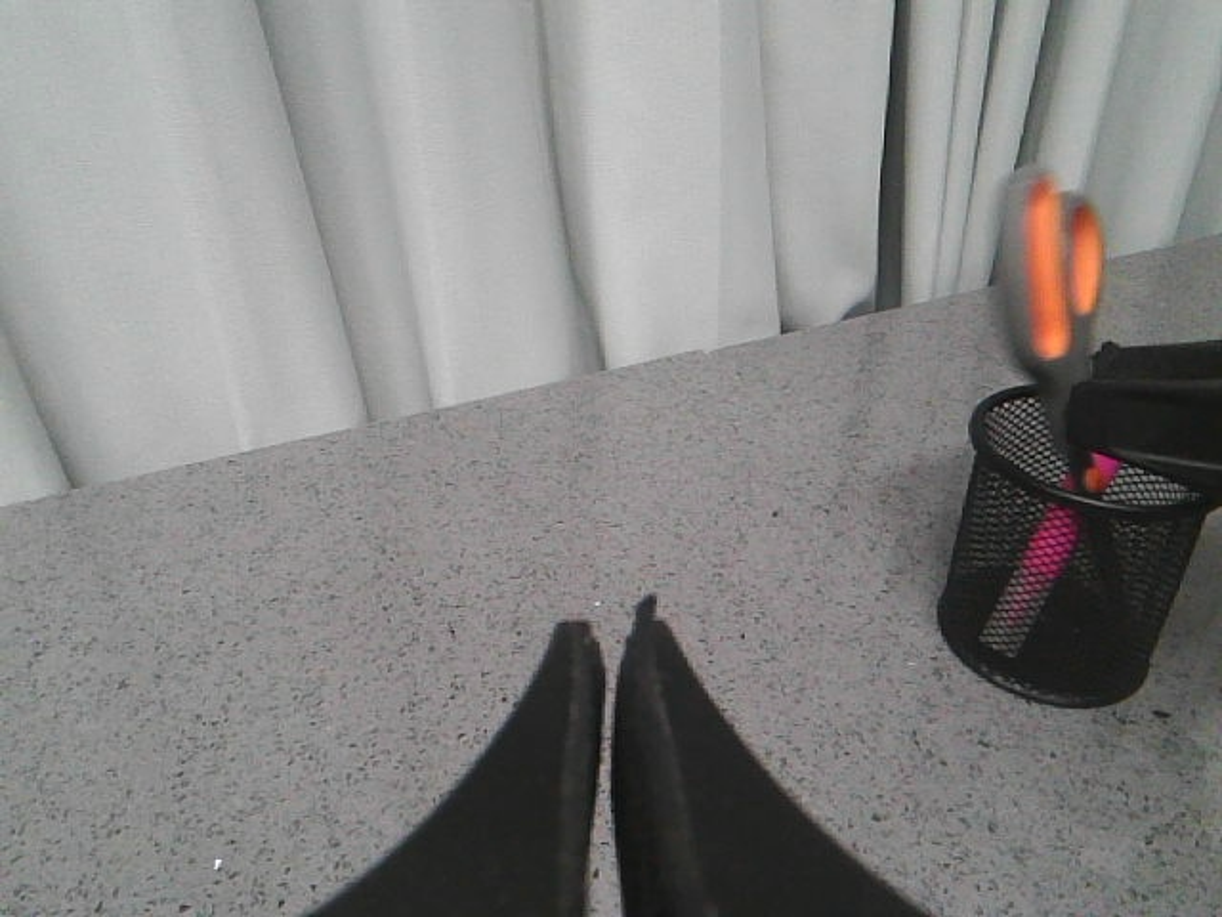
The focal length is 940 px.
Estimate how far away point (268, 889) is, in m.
0.313
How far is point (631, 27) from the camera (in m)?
0.509
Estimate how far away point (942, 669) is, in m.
0.384
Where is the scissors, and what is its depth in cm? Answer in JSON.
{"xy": [1051, 268], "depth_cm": 30.5}
